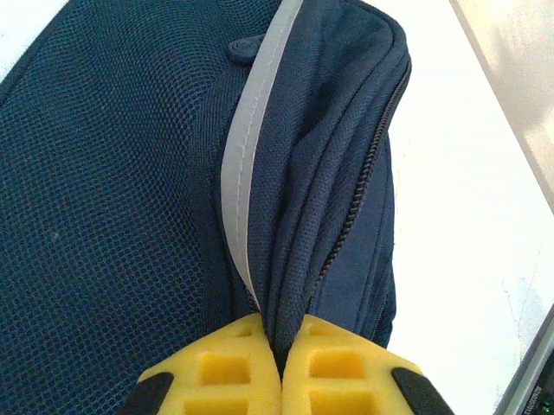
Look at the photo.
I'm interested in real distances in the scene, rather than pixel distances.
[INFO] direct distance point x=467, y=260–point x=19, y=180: 17.3in
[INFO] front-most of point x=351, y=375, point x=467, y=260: point x=351, y=375
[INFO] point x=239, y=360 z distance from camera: 2.8in
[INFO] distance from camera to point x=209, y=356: 2.8in
